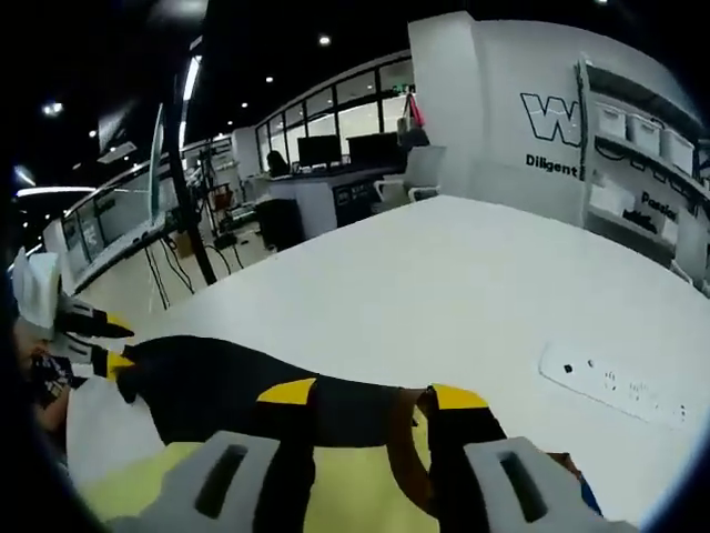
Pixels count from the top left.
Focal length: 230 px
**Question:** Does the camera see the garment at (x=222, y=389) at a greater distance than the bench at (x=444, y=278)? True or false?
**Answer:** false

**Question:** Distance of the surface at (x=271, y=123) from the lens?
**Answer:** 4556 mm

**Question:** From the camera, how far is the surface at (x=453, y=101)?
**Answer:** 1631 mm

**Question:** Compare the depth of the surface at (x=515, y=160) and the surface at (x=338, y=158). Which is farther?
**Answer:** the surface at (x=338, y=158)

